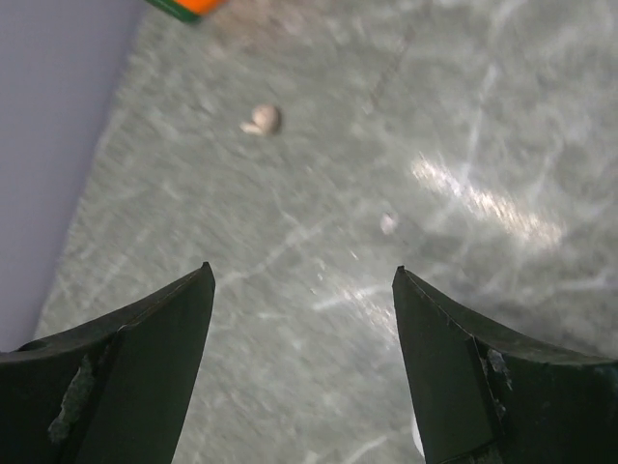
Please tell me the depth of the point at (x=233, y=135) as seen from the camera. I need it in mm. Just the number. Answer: 278
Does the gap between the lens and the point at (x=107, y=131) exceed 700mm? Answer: No
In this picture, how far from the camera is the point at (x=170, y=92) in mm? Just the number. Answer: 326
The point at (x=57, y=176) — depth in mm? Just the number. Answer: 414
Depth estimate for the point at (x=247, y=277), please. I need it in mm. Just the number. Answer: 261
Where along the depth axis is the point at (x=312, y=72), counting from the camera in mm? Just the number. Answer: 241
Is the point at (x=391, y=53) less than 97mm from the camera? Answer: No
